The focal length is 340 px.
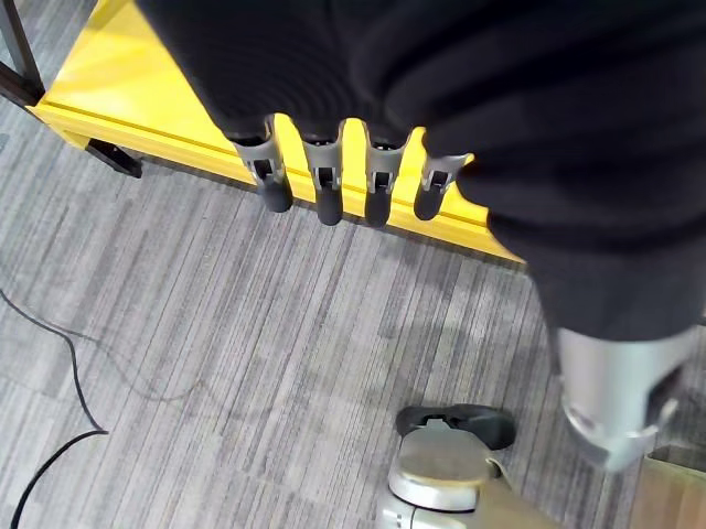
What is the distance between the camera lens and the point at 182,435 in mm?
601

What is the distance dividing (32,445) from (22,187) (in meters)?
0.510

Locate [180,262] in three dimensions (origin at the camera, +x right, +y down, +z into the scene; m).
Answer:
(-0.335, -0.040, 0.643)

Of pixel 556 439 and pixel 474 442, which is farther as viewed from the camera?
pixel 556 439

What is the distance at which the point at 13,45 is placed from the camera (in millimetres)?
434

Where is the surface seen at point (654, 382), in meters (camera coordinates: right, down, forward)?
(0.074, 0.025, 0.086)

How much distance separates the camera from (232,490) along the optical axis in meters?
0.579

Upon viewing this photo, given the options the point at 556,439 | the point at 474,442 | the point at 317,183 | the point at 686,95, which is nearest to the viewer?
the point at 686,95

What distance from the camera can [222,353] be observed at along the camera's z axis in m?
0.615

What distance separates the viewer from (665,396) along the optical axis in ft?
0.299

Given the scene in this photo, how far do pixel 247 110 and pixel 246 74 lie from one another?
0.016 m

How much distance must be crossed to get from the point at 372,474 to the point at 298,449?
129mm

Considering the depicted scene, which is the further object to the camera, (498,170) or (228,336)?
(228,336)

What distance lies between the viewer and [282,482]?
57.4 centimetres

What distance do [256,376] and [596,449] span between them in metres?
0.562

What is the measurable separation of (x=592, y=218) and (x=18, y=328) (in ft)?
3.073

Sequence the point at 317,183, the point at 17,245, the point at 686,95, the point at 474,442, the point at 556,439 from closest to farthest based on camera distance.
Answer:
the point at 686,95 → the point at 317,183 → the point at 474,442 → the point at 556,439 → the point at 17,245

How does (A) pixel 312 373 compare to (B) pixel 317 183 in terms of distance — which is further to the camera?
(A) pixel 312 373

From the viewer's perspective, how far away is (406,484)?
269 mm

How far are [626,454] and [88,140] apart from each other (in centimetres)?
75.5

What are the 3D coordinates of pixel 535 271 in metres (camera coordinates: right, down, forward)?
(0.038, -0.003, 0.075)

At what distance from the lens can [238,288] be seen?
62.6cm

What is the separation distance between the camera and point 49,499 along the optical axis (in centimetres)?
61.0
